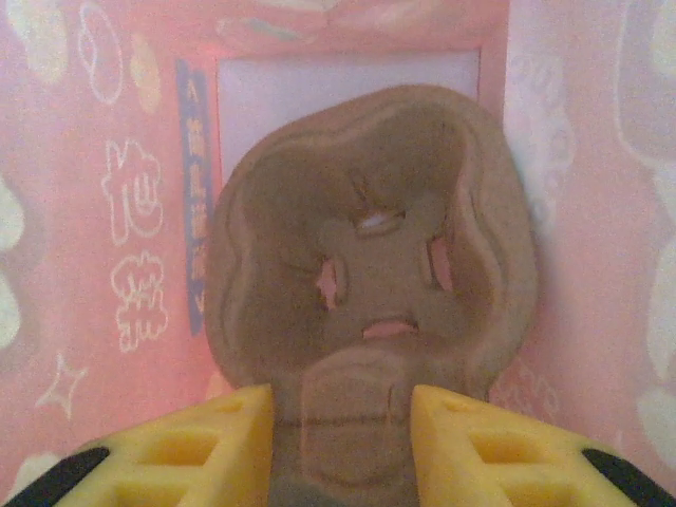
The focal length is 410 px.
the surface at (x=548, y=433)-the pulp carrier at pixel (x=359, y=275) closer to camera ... the surface at (x=548, y=433)
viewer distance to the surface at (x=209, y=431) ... 70mm
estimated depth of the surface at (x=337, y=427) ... 91mm
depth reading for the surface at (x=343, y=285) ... 154mm
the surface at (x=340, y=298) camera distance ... 154mm
